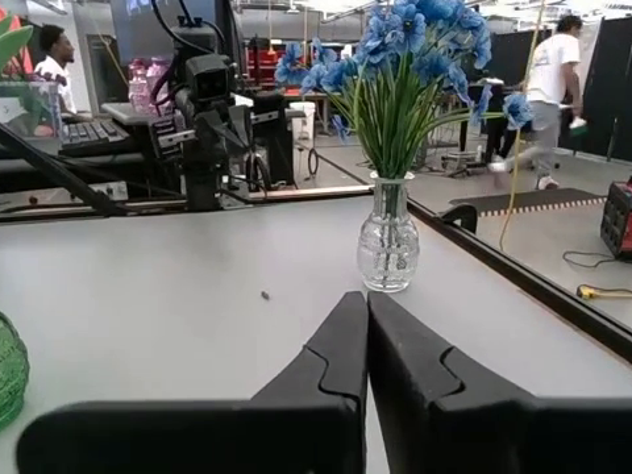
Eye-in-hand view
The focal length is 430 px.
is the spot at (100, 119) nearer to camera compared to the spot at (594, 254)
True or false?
True.
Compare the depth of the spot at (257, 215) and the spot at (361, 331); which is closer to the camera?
spot at (361, 331)
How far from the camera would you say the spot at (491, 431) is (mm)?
43
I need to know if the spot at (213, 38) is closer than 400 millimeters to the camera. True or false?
False.
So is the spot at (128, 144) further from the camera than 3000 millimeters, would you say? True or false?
False.
